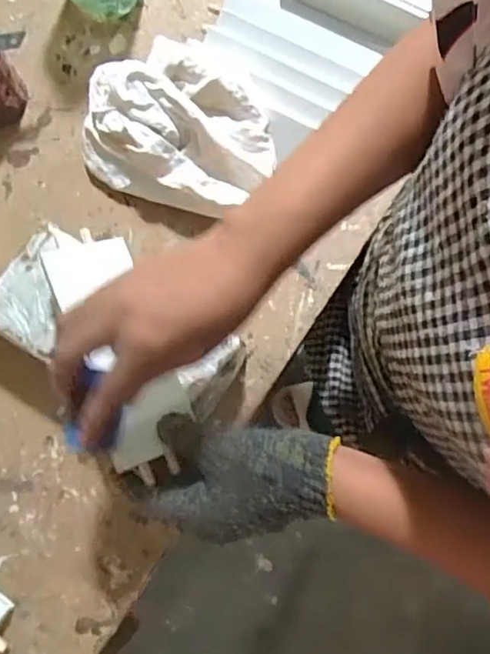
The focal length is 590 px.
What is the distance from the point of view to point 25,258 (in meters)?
0.51

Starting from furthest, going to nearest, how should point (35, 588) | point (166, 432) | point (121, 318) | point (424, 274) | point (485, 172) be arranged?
point (35, 588)
point (166, 432)
point (121, 318)
point (424, 274)
point (485, 172)

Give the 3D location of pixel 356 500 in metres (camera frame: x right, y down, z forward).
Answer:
(0.075, 0.115, 0.390)

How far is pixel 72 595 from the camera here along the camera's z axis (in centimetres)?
50.7

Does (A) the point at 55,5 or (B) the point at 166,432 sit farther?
(A) the point at 55,5

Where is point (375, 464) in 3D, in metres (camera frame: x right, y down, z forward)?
(0.091, 0.094, 0.401)

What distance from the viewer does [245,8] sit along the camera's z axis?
0.57 m

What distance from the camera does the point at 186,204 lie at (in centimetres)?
54.8

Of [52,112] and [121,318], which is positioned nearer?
[121,318]

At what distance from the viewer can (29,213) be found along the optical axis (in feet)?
1.94

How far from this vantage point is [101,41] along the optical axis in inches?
24.96

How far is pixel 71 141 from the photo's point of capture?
0.60 metres

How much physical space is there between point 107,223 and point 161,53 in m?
0.17

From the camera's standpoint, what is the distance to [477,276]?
0.26 metres

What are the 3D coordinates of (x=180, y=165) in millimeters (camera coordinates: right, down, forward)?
(-58, -149, 537)

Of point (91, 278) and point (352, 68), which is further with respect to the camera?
point (352, 68)

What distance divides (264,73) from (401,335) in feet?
1.10

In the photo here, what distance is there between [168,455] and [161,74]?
331mm

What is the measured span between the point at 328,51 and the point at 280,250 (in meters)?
0.29

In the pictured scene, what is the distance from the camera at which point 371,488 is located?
390mm

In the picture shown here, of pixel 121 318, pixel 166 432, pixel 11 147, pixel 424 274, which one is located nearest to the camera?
pixel 424 274

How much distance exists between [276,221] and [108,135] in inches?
10.15

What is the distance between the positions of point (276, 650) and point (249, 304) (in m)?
1.12
